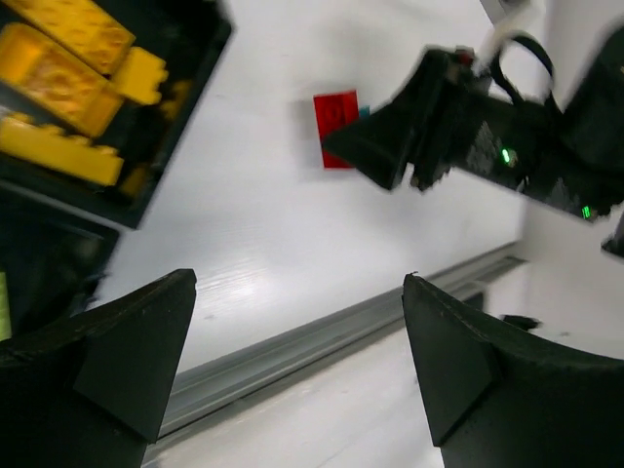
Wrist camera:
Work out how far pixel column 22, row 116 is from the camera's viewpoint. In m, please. 0.214 meters
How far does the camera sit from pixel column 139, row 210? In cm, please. 22.0 centimeters
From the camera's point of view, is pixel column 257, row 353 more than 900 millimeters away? no
